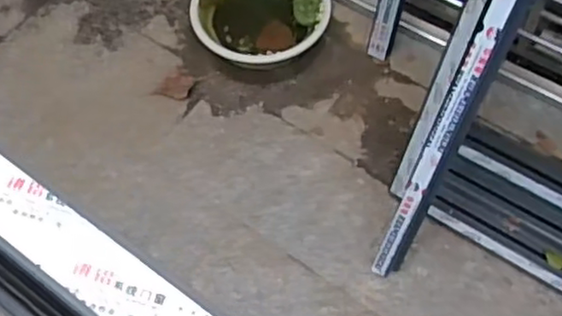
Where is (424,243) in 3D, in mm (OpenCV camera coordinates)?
(328, 197, 1550)

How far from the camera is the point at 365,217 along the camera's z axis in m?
1.57

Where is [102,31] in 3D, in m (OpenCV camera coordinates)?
(-0.499, -0.354, 1.899)

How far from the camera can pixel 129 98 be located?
177.7cm

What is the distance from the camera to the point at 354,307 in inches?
58.30

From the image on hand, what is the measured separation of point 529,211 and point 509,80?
385mm

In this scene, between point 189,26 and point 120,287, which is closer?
point 120,287

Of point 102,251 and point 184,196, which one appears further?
point 184,196

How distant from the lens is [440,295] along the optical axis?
1496mm

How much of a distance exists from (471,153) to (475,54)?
1.905 ft

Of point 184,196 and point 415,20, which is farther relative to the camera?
point 415,20

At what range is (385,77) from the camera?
1806 mm

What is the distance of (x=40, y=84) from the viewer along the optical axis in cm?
178.9

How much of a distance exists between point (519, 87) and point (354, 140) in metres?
0.47

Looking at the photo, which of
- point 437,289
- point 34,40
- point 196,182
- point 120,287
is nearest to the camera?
point 120,287

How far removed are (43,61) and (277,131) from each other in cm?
67.4

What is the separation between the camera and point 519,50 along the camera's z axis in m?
1.82

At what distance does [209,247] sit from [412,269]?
0.46 m

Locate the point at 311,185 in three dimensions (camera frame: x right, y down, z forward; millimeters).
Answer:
(73, 68, 1638)

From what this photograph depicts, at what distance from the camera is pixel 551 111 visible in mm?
1770

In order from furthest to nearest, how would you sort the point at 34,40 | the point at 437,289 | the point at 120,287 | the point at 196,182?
1. the point at 34,40
2. the point at 196,182
3. the point at 437,289
4. the point at 120,287

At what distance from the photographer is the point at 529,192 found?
5.351ft

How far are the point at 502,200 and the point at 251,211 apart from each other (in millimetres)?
592
